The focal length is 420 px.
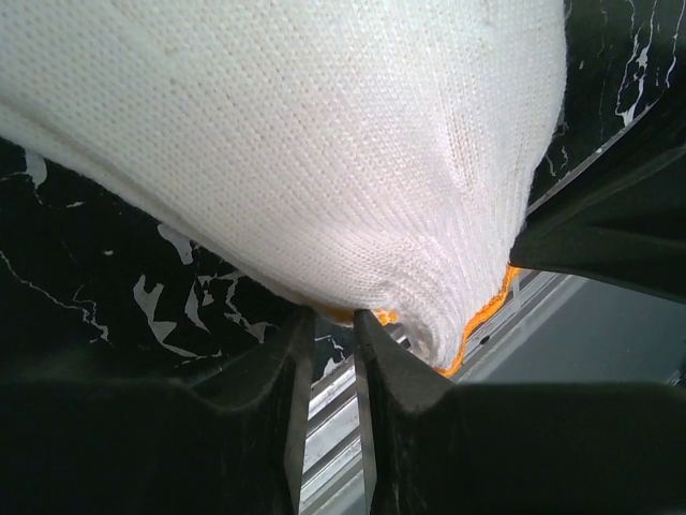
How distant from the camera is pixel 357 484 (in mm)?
221

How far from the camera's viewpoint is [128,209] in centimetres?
10.4

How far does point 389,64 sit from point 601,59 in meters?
0.14

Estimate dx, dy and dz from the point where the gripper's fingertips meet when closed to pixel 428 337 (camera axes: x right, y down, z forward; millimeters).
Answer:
(36, 10, 8)

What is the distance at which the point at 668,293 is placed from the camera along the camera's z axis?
152mm

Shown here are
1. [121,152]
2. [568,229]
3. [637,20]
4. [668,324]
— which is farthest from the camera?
[668,324]

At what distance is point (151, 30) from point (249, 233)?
0.05 meters

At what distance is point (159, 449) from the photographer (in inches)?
1.23

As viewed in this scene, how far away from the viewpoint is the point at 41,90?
0.08m

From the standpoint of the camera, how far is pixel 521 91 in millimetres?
139

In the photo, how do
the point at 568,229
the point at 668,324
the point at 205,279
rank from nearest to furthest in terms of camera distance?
the point at 205,279 < the point at 568,229 < the point at 668,324

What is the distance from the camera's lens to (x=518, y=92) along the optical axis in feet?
0.45

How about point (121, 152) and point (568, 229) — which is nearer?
point (121, 152)

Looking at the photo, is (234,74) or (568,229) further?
(568,229)

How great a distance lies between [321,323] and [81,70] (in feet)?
0.35

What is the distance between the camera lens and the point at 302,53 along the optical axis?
96 mm

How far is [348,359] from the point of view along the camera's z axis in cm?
17.8

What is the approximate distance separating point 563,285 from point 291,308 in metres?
0.20

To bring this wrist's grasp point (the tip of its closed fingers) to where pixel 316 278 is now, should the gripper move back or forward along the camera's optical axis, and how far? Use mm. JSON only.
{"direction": "back", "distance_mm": 23}

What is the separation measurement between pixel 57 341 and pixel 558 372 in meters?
0.33

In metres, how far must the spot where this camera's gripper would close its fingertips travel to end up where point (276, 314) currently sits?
0.02

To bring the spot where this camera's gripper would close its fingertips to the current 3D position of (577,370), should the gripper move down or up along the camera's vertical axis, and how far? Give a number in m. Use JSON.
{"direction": "down", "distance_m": 0.072}

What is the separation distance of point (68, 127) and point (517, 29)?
0.414 ft

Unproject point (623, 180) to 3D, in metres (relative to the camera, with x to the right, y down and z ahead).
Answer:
(0.099, -0.028, 0.143)

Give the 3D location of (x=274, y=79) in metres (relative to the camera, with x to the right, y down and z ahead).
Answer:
(-0.014, -0.041, 0.095)

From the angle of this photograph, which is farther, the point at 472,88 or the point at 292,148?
the point at 472,88

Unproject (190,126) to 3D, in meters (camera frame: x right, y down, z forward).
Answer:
(-0.032, -0.030, 0.093)
